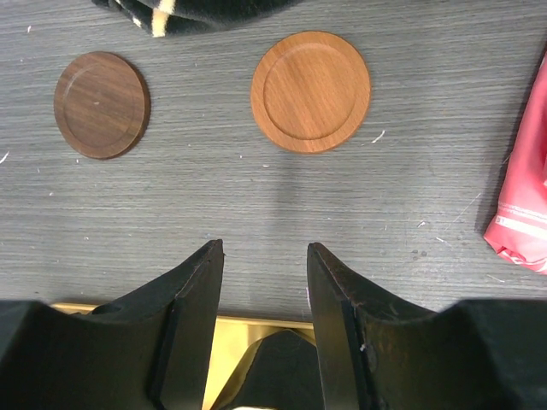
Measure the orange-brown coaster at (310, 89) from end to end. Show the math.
Real size ≈ 8.8 cm
Endpoints: (310, 32), (310, 152)
Size in pixels = 152 − 32 = 120 px
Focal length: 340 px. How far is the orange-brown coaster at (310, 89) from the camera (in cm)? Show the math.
Distance from the camera = focal length × real size ÷ size in pixels = 340 × 8.8 ÷ 120 = 24.9 cm
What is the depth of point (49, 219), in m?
0.311
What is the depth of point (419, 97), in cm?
24.1
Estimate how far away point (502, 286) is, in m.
0.243
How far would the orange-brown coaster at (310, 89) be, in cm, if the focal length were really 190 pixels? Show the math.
Distance from the camera = focal length × real size ÷ size in pixels = 190 × 8.8 ÷ 120 = 13.9 cm
